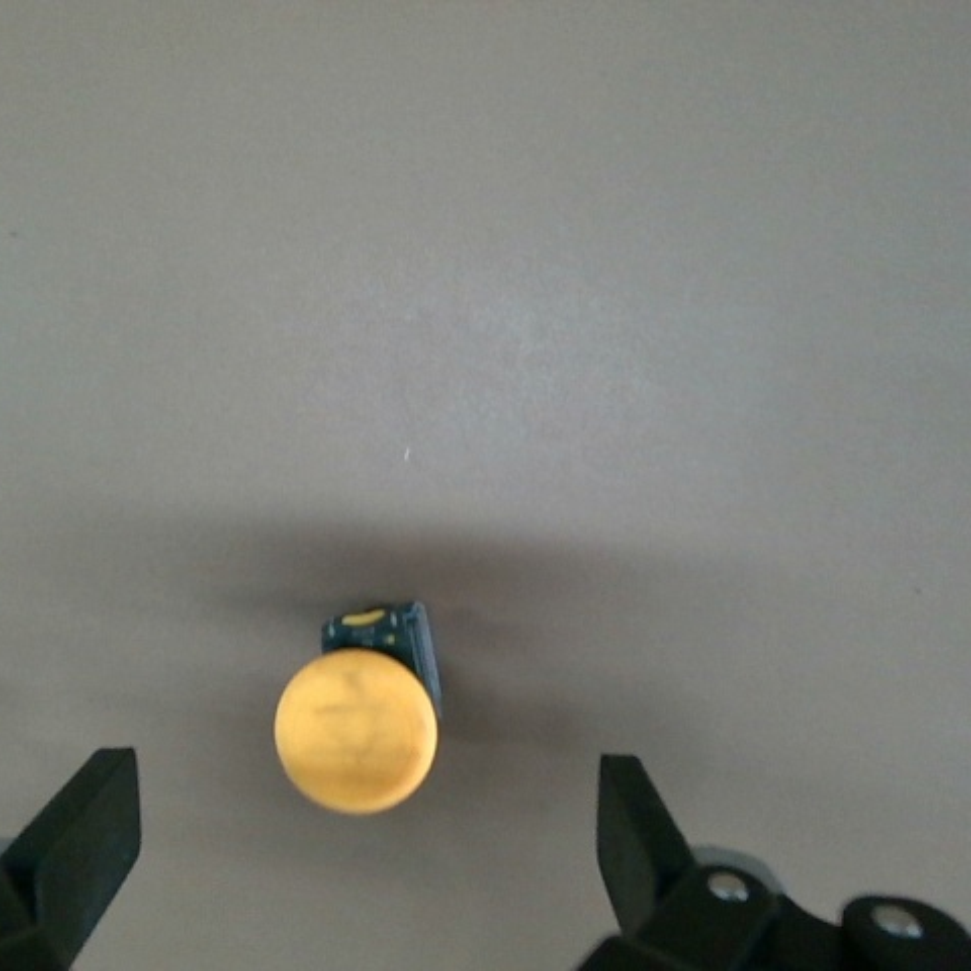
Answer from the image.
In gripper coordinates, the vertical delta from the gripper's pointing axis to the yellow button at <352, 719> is 3 mm up.
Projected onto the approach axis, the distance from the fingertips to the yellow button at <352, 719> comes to 21 mm.
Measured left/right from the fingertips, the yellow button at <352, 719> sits 7 mm to the left.
